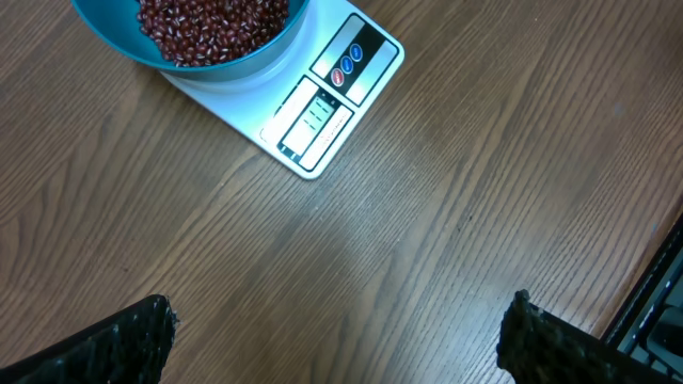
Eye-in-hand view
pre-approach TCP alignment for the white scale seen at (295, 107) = Left 4 centimetres, then up 1 centimetre
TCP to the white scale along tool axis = 23 centimetres
